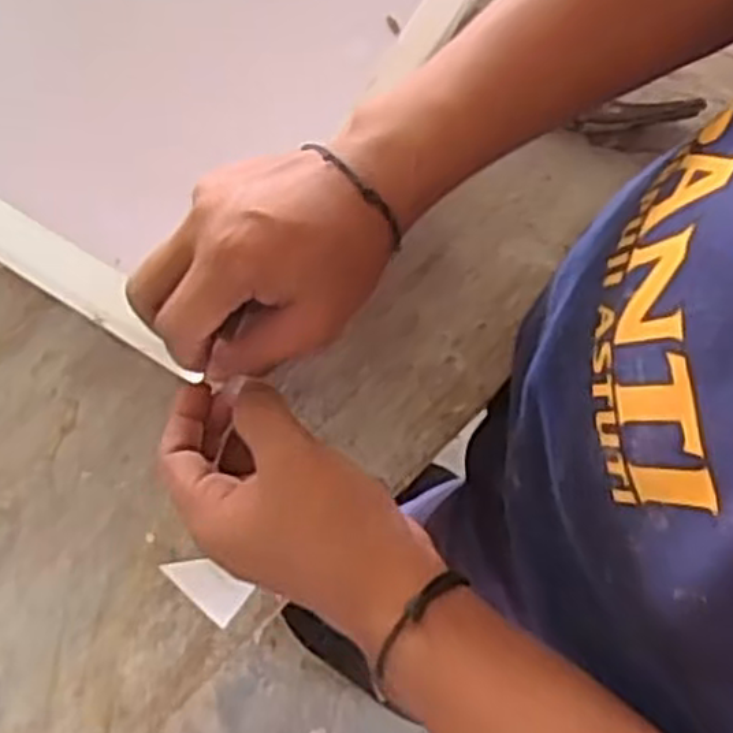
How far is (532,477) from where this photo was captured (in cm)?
43.7

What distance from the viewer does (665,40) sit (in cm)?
36.2

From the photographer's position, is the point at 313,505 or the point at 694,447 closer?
the point at 694,447

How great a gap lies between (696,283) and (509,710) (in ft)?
0.507

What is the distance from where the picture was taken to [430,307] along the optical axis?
1.680 feet

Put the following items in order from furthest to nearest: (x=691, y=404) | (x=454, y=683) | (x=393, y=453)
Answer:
(x=393, y=453) > (x=454, y=683) > (x=691, y=404)

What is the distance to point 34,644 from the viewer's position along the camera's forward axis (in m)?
0.466

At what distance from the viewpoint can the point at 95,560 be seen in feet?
1.549

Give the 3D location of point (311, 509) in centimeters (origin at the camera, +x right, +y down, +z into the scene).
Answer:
(-2.2, 5.0, 36.5)

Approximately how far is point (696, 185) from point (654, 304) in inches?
1.86

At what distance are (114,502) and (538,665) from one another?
22.7 cm

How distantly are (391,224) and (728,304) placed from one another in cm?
14.2

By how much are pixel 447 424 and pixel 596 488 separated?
13.0 centimetres

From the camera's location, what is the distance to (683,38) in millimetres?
363

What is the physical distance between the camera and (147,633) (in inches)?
18.67

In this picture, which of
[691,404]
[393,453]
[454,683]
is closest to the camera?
[691,404]

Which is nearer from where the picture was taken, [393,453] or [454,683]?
[454,683]

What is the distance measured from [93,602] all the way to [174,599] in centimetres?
3.9

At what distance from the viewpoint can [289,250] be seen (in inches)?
14.33

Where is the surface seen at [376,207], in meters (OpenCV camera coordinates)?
(0.004, -0.067, 0.377)

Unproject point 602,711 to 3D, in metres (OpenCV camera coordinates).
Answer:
(0.076, 0.109, 0.345)

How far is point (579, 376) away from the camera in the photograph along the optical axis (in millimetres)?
372
